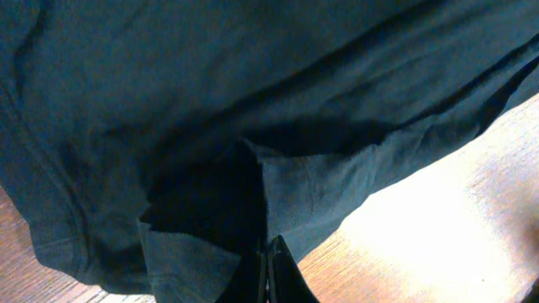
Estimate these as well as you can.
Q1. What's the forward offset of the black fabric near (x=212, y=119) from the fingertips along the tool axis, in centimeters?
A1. 8 cm

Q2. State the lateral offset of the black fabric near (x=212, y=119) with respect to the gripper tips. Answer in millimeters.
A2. left by 34 mm

